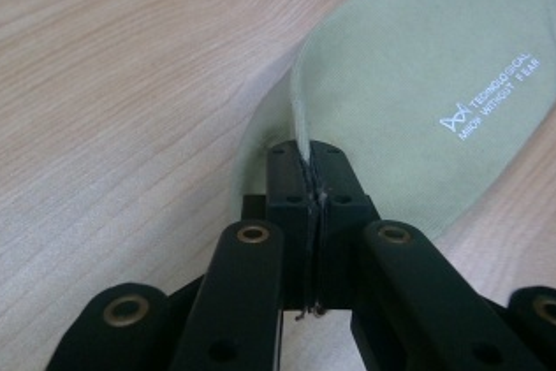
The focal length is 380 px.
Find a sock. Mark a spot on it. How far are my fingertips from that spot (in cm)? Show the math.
Where the fingertips would meet: pixel (298, 187), depth ≈ 11.4 cm
Sock: pixel (423, 83), depth ≈ 14.5 cm
Ahead = object depth - fingertip depth = 14.5 - 11.4 = 3.1 cm
Right of the fingertips ≈ 5.0 cm
Down from the fingertips ≈ -3.7 cm
Distance = √(ahead² + right² + down²) = √(3.1² + 5.0² + (-3.7)²) = 6.9 cm
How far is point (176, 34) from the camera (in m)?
0.16
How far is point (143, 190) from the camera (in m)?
0.14
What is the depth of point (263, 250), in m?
0.07
